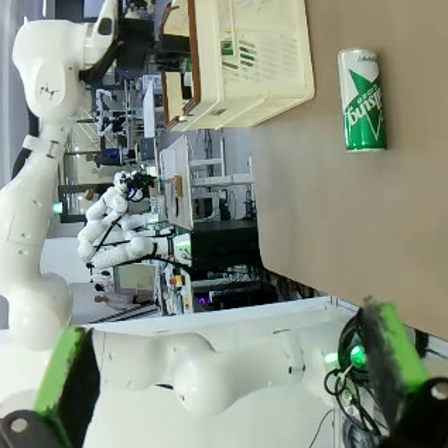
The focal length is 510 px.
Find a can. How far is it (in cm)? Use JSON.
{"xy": [358, 64], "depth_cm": 61.7}
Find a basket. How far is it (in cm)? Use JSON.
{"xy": [239, 7], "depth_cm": 79.6}
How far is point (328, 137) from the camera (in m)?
0.80
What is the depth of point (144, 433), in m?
1.33
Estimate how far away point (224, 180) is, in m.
3.96
